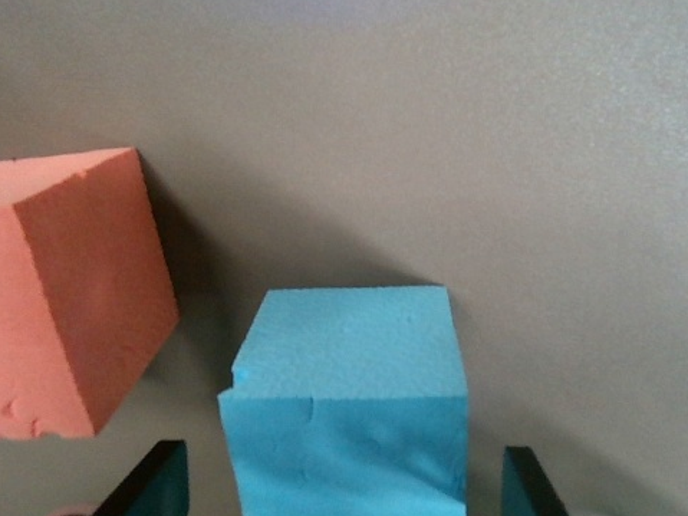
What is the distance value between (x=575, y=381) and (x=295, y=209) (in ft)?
0.367

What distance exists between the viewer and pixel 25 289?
12.4cm

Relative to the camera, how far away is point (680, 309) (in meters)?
0.173

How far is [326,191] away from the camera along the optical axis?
169mm

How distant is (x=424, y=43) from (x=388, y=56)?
0.034 feet

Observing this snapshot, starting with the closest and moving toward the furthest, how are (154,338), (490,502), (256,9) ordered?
(256,9), (154,338), (490,502)

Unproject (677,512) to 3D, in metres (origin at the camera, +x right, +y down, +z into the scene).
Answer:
(0.130, 0.099, 0.206)

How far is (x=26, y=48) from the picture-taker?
160mm

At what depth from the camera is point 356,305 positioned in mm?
168

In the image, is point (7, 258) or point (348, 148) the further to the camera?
point (348, 148)

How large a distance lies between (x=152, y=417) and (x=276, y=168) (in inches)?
4.21

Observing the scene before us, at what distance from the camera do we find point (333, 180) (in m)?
0.167

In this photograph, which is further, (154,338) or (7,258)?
(154,338)

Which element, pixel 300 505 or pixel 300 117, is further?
pixel 300 117

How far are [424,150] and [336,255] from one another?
0.140ft

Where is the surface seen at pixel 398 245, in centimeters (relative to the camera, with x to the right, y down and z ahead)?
(1.7, -0.4, 17.3)

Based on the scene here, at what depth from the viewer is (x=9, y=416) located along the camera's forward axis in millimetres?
138

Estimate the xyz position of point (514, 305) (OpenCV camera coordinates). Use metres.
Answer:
(0.056, 0.015, 0.178)

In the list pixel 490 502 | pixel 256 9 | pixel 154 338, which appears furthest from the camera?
pixel 490 502

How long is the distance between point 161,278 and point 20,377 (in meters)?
0.054

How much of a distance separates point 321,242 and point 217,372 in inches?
2.47

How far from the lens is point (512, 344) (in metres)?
0.184

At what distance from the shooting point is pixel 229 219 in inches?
6.89
